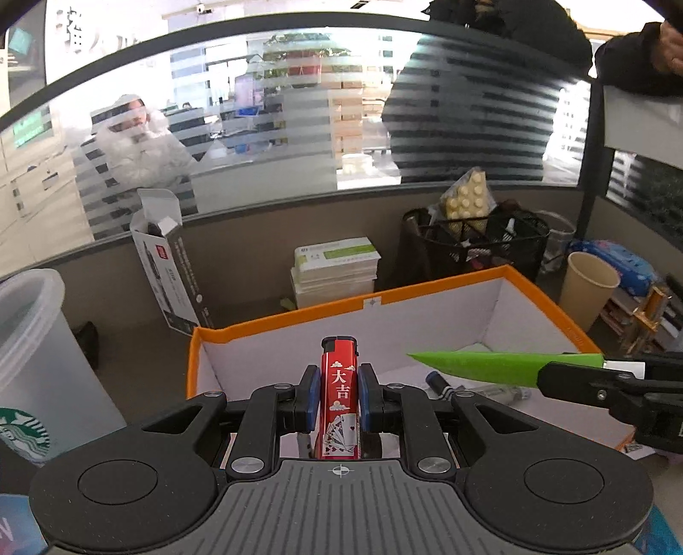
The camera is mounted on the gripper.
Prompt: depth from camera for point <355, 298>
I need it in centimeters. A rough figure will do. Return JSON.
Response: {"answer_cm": 25}

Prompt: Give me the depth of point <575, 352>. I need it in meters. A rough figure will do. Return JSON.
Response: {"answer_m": 0.21}

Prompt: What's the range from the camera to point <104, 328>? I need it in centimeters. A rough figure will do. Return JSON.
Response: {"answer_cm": 37}

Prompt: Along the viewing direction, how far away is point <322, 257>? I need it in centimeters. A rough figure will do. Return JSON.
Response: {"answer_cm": 37}

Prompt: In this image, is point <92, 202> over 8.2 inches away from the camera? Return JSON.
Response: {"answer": true}

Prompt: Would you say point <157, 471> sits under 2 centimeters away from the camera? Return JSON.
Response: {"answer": false}

